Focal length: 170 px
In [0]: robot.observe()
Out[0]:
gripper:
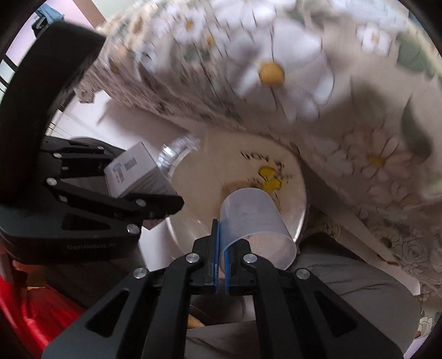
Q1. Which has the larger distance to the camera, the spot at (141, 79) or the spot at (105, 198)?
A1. The spot at (141, 79)

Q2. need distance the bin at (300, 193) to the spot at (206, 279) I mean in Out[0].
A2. 22.3 cm

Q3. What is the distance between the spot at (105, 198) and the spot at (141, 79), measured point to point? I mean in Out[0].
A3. 20.9 cm

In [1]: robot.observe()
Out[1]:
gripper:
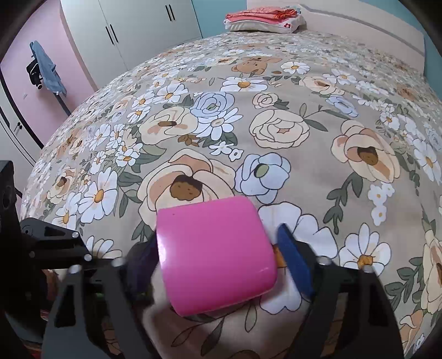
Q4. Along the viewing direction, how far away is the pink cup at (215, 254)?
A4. 7.1 cm

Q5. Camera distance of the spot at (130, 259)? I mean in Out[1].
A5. 7.3 cm

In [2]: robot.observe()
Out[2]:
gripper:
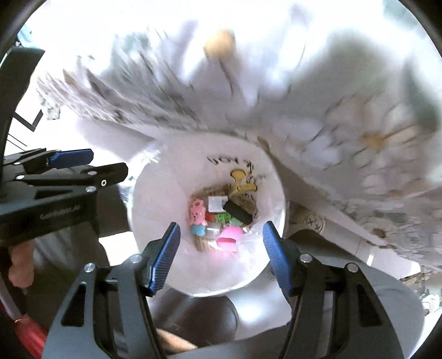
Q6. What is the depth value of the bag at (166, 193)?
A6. 31.4 cm

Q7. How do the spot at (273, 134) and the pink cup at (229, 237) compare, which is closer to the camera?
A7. The spot at (273, 134)

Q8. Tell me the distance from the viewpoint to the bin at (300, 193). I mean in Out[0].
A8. 24.9 cm

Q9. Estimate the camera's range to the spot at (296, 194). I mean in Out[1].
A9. 12.2 cm

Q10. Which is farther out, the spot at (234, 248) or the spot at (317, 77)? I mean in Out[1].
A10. The spot at (317, 77)

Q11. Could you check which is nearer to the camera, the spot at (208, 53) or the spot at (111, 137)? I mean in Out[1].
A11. The spot at (111, 137)

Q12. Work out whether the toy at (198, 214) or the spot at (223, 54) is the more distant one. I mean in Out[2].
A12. The toy at (198, 214)

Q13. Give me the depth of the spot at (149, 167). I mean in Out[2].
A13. 24.9 cm

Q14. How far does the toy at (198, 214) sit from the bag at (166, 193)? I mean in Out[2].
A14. 15.1 cm

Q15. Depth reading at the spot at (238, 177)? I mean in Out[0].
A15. 47.0 cm

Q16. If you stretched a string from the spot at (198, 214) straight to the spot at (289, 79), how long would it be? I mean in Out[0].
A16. 32.7 cm

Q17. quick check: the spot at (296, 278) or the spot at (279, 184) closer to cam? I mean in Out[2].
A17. The spot at (296, 278)

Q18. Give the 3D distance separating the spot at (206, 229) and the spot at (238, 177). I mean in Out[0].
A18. 17.9 cm

